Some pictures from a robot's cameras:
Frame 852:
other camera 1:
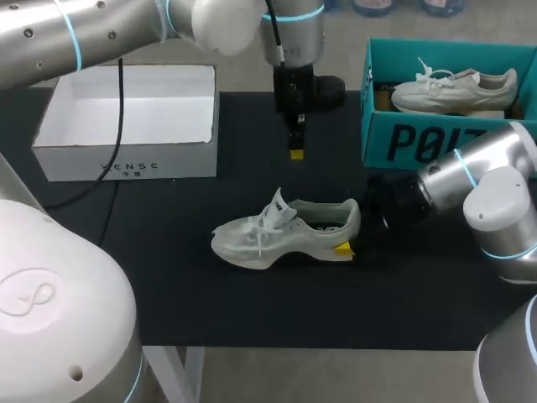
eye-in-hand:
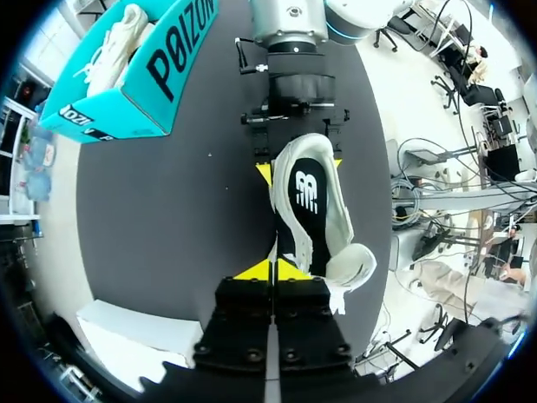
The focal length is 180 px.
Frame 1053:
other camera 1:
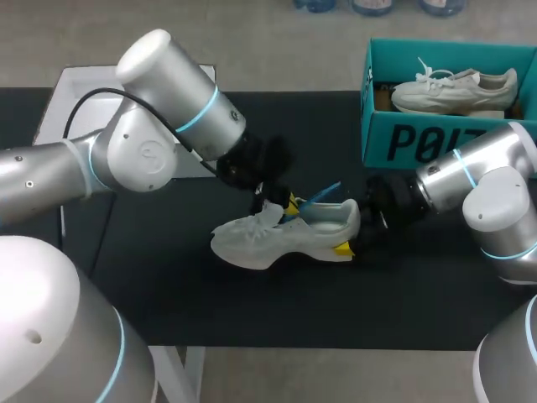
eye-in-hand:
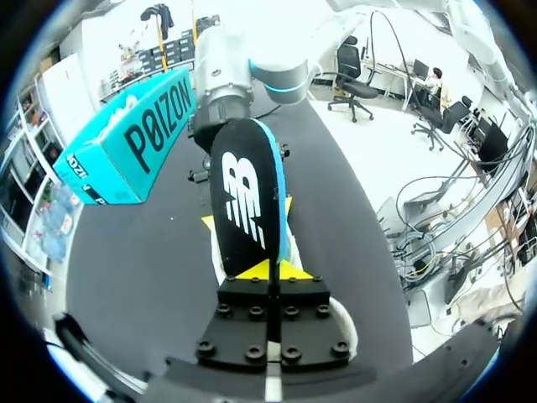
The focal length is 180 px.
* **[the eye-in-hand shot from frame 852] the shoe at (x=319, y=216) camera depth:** 0.253 m.
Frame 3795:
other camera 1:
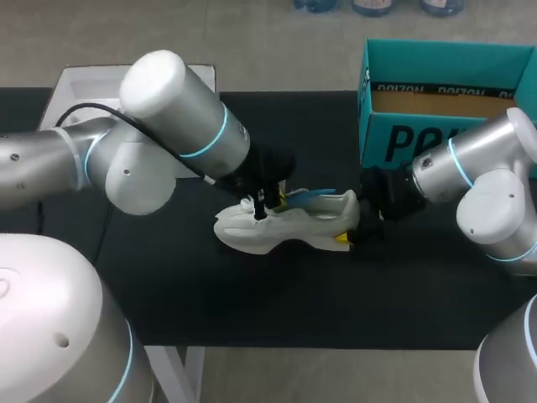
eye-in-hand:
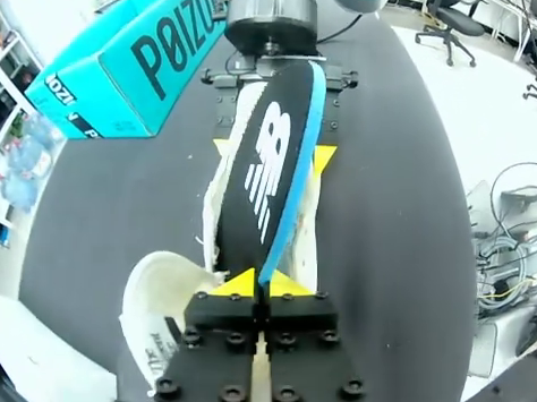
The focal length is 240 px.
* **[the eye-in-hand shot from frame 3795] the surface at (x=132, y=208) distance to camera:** 0.275 m.
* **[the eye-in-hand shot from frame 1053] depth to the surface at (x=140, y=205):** 0.282 m.
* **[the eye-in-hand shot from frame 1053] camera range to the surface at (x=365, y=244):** 0.243 m.
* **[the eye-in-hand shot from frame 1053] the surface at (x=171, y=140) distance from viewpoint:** 0.379 m.
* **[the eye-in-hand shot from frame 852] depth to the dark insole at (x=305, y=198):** 0.254 m.
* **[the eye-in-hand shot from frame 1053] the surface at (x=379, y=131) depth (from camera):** 1.811 m.
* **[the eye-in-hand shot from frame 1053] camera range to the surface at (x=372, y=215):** 0.274 m.
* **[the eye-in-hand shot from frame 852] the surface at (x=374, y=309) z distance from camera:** 0.312 m.
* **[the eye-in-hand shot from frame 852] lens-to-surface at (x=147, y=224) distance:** 0.265 m.
